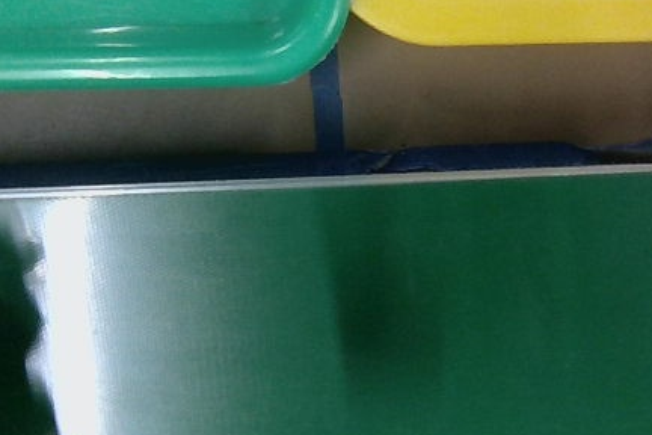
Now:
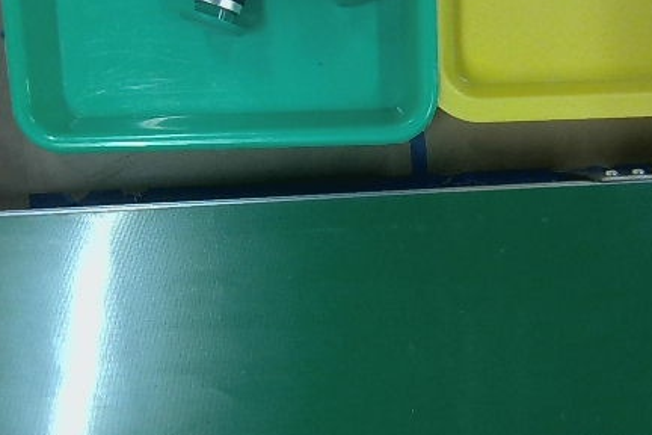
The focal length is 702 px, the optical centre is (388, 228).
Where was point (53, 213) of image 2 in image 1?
out of view
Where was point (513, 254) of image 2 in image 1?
[497, 319]
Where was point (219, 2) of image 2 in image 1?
out of view
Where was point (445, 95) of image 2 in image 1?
out of view
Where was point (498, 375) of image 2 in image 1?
out of view
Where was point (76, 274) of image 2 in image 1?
out of view
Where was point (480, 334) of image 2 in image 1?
out of view
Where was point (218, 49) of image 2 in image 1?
out of view
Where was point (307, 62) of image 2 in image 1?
out of view
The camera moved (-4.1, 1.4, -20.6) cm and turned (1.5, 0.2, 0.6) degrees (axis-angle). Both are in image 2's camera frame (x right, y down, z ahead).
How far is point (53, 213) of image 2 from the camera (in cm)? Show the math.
In image 1: out of view, so can't triangulate
Estimated depth: about 37.9 cm
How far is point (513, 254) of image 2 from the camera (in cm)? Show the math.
In image 1: (497, 319)
Lens distortion: small
Without the rotation = (497, 319) rotated by (-1.5, -0.2, -0.6) degrees = (496, 337)
Parallax in y = 337 - 254 = 83 px
Pixels from centre = 337 - 228 = 109 px
Depth = (focal length * move down - pixels from centre * move ahead) / parallax = (702 * 1.4 - 109 * (-20.6)) / 83 = (982.8 - (-2245.4)) / 83 = 3228.2 / 83 = 38.9 cm
